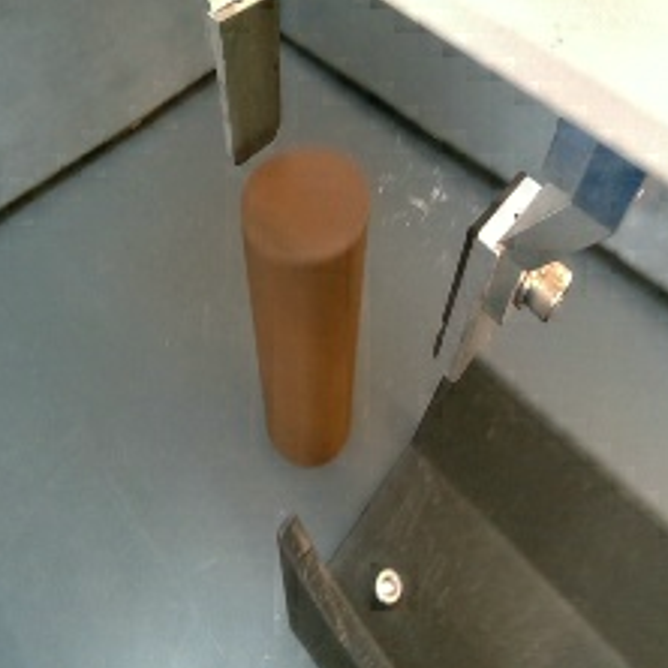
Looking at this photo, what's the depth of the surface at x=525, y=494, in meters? 0.190 metres
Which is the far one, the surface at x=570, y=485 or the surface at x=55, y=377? the surface at x=55, y=377
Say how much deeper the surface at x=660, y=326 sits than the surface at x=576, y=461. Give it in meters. 0.078 metres
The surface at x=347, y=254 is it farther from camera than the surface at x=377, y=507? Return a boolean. false
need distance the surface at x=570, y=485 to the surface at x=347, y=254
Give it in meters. 0.113 metres
